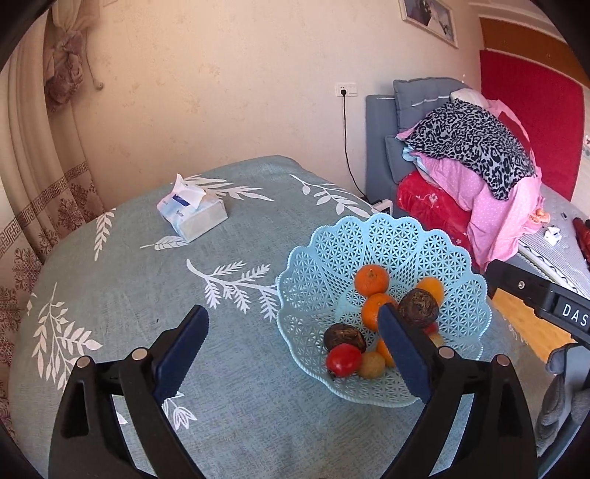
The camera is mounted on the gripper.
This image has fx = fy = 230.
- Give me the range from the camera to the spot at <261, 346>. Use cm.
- I'd say 21.7 cm.
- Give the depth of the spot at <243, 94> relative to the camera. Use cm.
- The camera is 96.3 cm from the spot at <243, 94>.
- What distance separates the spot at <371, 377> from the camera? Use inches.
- The spot at <371, 377> sits about 6.3 in away.
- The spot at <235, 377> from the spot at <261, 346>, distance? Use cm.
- Somewhere around 4.4 cm.
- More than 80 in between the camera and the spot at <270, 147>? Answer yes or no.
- No.
